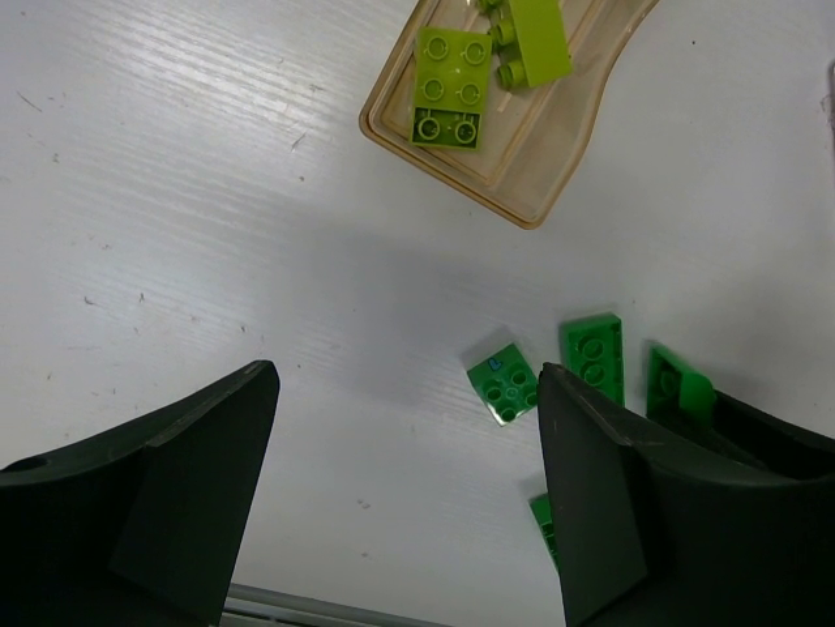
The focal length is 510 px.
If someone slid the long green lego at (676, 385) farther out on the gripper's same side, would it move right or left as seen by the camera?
right
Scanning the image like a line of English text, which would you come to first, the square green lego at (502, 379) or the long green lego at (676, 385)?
the square green lego
